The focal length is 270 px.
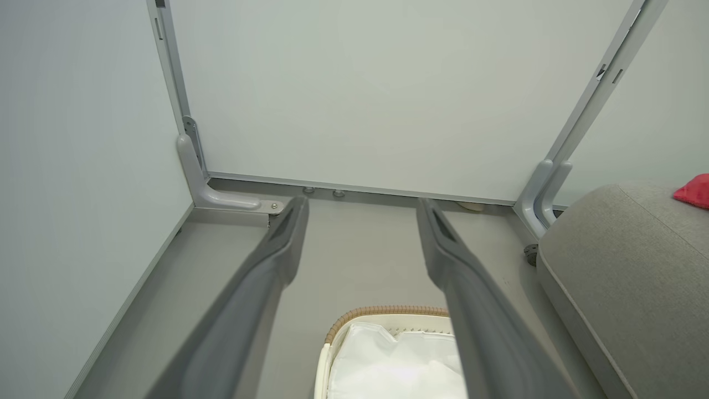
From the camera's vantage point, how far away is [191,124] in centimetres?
65.3

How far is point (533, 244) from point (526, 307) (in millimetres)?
204

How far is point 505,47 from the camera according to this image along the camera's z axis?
584 millimetres

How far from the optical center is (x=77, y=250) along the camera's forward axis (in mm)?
332

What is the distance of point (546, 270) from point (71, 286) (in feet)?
2.767

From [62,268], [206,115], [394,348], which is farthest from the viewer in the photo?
[206,115]

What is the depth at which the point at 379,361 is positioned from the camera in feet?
1.444

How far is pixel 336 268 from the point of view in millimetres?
646

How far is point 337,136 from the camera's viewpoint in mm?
695

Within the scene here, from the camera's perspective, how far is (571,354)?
54.7cm

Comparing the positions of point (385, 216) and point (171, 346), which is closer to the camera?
point (171, 346)

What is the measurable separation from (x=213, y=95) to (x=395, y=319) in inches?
24.10

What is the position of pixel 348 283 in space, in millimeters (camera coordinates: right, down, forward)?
(-15, 214, 619)

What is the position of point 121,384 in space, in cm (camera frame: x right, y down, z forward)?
(-38.2, 31.7, 40.8)

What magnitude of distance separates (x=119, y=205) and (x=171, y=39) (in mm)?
363

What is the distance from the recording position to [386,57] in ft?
1.928

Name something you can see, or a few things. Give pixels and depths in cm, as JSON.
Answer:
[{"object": "basket", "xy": [383, 315], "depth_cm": 42.2}, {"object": "seat", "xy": [625, 260], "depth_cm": 43.3}]

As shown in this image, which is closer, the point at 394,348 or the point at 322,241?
the point at 394,348
